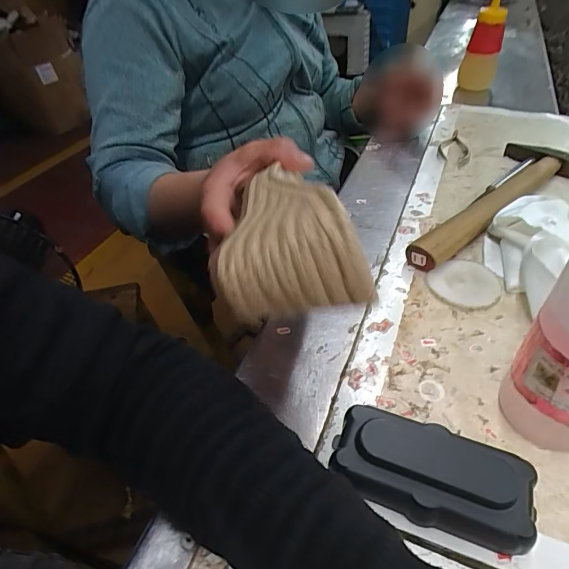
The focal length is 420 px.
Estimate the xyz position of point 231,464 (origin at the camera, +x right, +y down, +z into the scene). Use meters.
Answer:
(-0.025, 0.084, 0.194)

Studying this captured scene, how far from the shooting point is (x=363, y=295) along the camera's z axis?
0.169 m

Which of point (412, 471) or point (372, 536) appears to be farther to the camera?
point (412, 471)

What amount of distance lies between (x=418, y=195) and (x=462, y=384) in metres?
0.242

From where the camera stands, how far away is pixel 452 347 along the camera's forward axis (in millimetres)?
311

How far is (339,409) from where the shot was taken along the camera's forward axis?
0.280 m

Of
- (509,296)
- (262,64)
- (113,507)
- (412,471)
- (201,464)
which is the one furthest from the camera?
(113,507)

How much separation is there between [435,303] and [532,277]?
7.5cm

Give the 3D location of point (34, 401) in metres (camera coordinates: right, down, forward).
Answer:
(-0.123, 0.058, 0.204)

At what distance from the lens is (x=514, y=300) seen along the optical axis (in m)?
0.342

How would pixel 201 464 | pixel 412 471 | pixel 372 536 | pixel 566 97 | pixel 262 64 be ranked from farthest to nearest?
pixel 566 97 → pixel 262 64 → pixel 412 471 → pixel 201 464 → pixel 372 536

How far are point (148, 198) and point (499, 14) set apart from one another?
0.641 m

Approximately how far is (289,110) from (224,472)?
0.596m

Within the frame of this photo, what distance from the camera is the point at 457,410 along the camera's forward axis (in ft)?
0.899

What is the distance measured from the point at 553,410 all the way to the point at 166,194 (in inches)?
13.87

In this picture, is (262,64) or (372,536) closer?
(372,536)

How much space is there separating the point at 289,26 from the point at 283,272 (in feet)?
1.870

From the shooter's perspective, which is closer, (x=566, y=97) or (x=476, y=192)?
(x=476, y=192)

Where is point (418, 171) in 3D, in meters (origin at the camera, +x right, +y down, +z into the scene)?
(0.162, -0.136, 0.502)

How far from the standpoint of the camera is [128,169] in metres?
0.466

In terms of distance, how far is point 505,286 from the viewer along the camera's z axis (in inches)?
13.74

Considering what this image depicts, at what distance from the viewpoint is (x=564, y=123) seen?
60.2cm

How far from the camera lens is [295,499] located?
17.3 cm
